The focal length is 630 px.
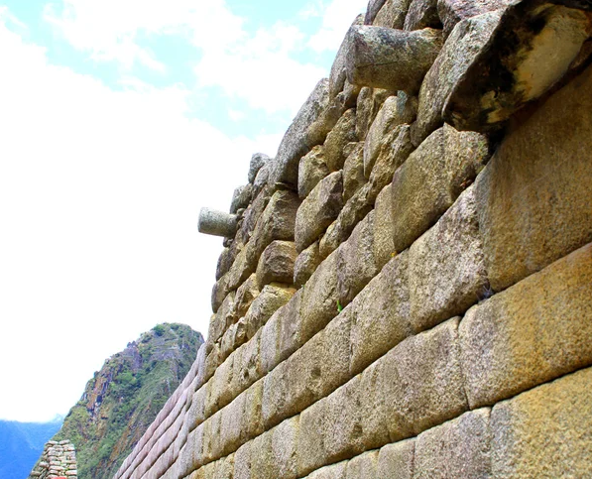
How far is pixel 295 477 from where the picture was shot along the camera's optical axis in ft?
10.9

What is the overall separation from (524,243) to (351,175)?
1602mm

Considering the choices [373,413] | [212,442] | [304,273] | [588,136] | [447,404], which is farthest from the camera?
[212,442]

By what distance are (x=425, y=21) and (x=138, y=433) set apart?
28.4 metres

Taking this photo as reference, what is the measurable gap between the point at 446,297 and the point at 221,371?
3.57m

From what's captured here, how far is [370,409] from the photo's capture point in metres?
2.60

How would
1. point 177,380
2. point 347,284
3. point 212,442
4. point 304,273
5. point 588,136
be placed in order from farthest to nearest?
point 177,380, point 212,442, point 304,273, point 347,284, point 588,136

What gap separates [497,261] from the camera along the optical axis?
1.93 m

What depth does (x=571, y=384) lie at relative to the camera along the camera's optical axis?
5.10 feet

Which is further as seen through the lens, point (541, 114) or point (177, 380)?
point (177, 380)

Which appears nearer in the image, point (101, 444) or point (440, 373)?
point (440, 373)

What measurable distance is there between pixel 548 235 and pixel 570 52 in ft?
1.61

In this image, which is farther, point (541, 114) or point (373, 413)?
point (373, 413)

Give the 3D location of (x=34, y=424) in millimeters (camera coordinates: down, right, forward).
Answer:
(13565, -19150, 46173)

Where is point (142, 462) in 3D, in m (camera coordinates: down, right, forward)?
(3.43, -2.36, 9.70)

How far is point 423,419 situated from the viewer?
219cm

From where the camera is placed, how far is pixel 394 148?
110 inches

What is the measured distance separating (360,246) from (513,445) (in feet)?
4.70

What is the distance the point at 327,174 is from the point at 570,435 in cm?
262

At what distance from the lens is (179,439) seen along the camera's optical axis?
6.95m

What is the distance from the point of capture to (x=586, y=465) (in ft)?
4.75

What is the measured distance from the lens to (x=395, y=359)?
244cm

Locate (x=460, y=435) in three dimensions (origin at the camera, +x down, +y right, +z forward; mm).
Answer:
(598, 501, 1922)
